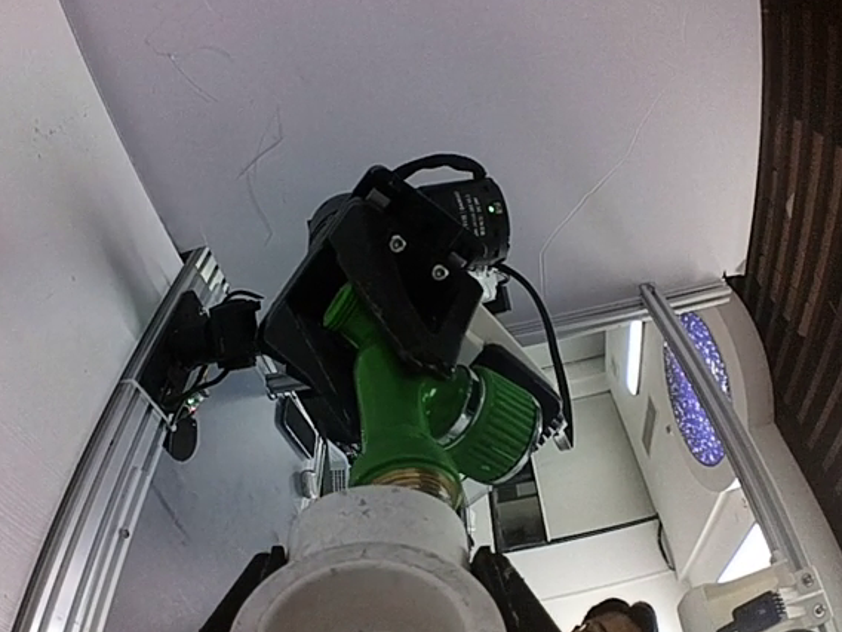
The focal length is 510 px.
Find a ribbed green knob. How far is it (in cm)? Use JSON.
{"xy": [494, 447], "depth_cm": 15.8}
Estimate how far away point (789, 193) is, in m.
1.817
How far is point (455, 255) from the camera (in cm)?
21.9
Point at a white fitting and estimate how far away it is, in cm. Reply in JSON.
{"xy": [375, 598], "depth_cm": 7.0}
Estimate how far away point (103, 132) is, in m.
0.588
